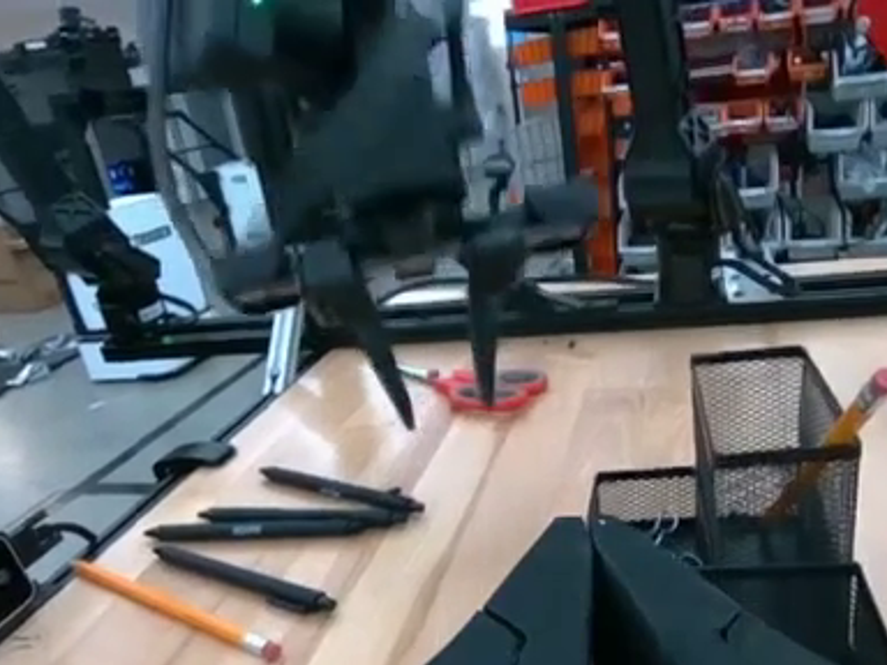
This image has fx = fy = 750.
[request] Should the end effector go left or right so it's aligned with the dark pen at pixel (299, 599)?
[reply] Left
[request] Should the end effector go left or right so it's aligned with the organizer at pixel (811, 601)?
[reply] Right
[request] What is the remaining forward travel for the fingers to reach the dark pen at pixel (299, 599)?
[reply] 237 mm
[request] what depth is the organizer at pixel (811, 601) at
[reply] 292 mm
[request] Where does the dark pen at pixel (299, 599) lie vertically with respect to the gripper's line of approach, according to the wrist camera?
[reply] Down: 170 mm
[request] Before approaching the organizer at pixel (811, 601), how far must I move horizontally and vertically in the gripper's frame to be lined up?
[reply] Right: 108 mm, down: 114 mm
